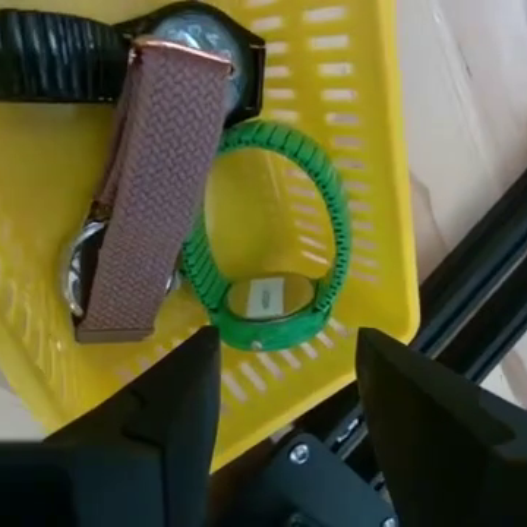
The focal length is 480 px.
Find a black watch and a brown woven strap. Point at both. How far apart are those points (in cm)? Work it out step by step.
Black watch: pixel (54, 59), depth ≈ 10.3 cm
Brown woven strap: pixel (148, 174), depth ≈ 11.9 cm
Gap in the image plane ≈ 2.8 cm
Depth gap = 11.9 - 10.3 = 1.6 cm
Straight-line distance = sqrt(gap in the image plane^2 + depth gap^2) = sqrt(2.8^2 + 1.6^2) = 3.2 cm
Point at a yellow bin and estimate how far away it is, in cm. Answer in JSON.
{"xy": [391, 174], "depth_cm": 13.3}
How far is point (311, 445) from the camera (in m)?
0.207
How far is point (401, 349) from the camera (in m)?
0.092
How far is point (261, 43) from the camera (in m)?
0.136
